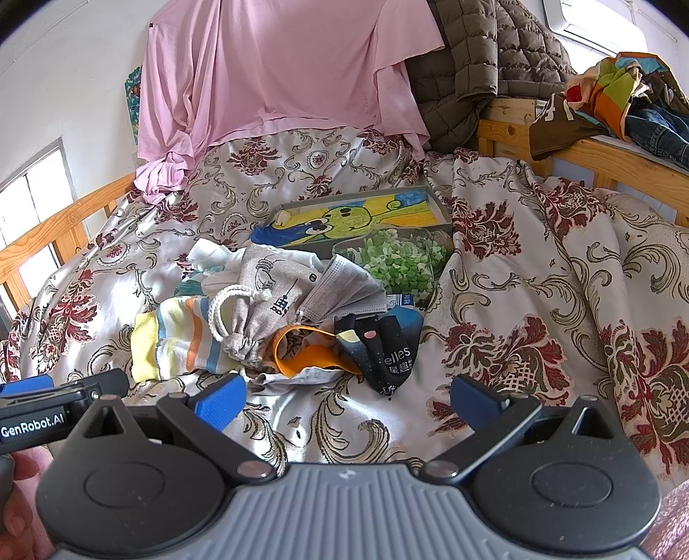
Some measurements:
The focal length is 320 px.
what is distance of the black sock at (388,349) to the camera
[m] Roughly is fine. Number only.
0.31
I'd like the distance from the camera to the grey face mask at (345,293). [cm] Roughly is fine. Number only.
35
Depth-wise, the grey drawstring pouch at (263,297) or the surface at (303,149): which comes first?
grey drawstring pouch at (263,297)
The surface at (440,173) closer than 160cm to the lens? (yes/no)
yes
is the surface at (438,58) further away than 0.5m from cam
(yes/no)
yes
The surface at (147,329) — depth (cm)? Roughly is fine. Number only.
33
